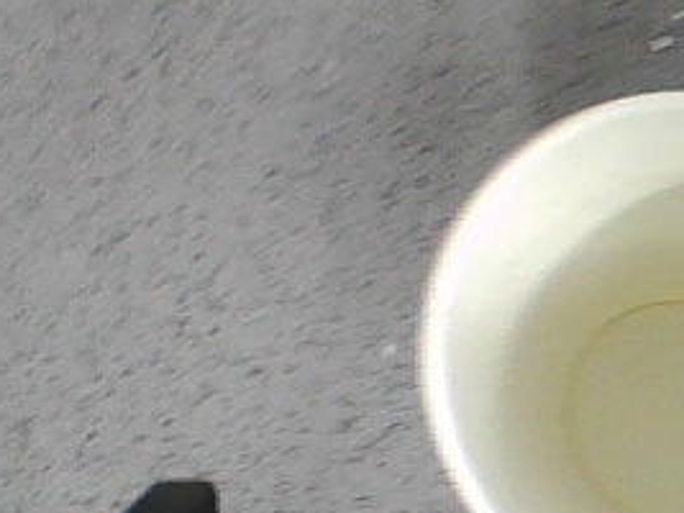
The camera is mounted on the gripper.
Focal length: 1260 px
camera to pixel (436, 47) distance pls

14.3 inches

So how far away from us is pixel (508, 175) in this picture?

8.5 inches

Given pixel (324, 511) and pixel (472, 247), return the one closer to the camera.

Pixel (472, 247)

